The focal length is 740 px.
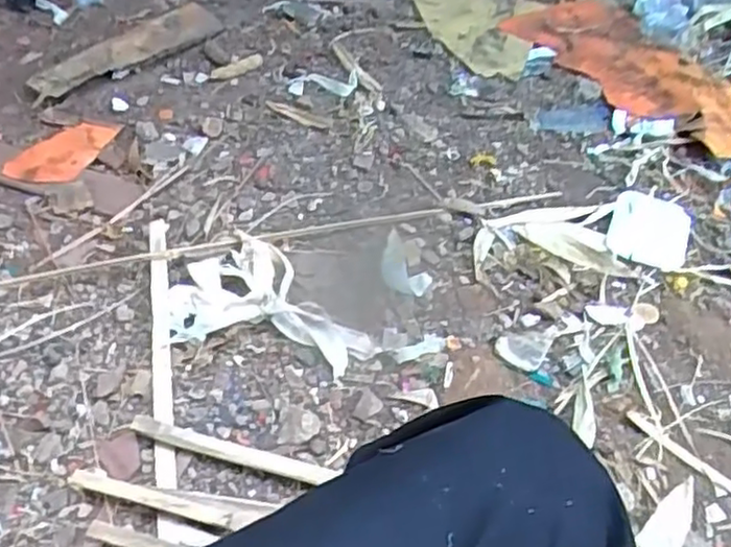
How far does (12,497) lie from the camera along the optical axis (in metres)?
0.88

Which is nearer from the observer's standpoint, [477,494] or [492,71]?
[477,494]

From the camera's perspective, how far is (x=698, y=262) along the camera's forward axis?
1.16 meters

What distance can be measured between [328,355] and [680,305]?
52.2cm

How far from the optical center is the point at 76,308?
1.10 metres

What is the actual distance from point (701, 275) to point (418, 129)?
56.8 cm

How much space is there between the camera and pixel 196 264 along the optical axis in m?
1.15

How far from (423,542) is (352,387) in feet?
2.30

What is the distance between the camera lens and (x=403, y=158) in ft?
4.42

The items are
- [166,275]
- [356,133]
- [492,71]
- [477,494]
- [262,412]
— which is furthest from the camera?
[492,71]

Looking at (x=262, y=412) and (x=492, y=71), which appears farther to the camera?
(x=492, y=71)

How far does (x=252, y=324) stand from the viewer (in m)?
1.05

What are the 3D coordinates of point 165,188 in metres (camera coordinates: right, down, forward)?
(-0.342, -0.145, 1.267)

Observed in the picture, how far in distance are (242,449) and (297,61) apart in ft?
2.97

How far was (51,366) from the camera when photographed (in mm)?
1021

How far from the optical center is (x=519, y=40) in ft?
5.19

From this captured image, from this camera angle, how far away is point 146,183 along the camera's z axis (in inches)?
50.28

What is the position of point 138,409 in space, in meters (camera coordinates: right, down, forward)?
(-0.297, 0.178, 0.969)

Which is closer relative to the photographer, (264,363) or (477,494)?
(477,494)

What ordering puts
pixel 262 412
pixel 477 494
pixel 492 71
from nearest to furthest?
pixel 477 494, pixel 262 412, pixel 492 71

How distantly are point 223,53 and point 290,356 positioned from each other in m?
0.77

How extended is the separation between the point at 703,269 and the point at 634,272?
10.9 cm

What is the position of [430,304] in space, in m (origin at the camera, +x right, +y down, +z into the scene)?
(0.097, 0.046, 1.098)
